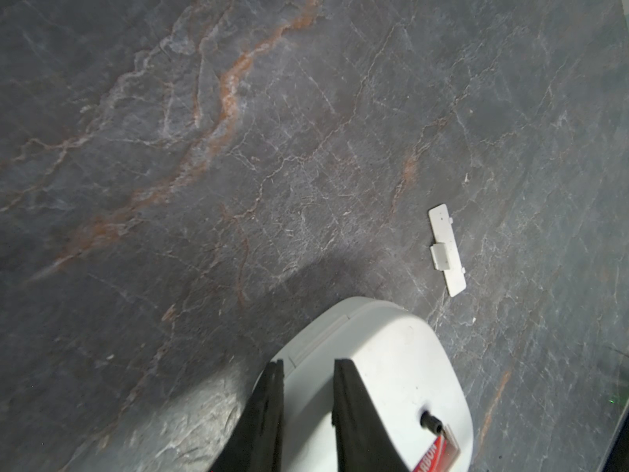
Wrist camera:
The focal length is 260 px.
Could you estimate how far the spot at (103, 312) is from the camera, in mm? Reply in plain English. The spot at (103, 312) lies at roughly 98 millimeters from the camera.
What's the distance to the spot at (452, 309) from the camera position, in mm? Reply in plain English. The camera sees the spot at (452, 309) at a depth of 183 millimeters.
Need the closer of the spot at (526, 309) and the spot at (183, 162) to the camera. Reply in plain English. Between the spot at (526, 309) and the spot at (183, 162), the one that comes first in depth is the spot at (183, 162).
